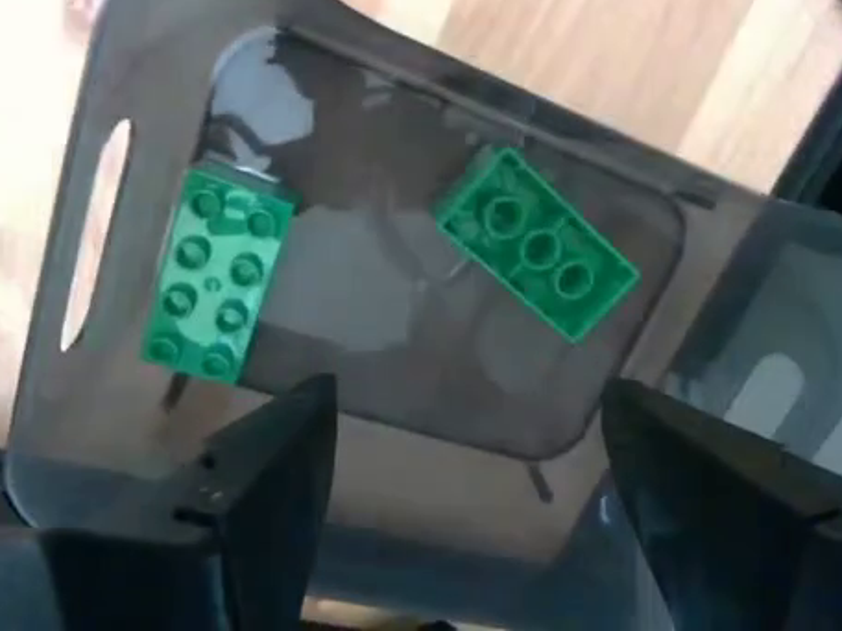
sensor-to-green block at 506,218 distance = 19.1 cm
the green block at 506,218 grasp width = 3.3 cm
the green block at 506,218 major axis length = 6.8 cm
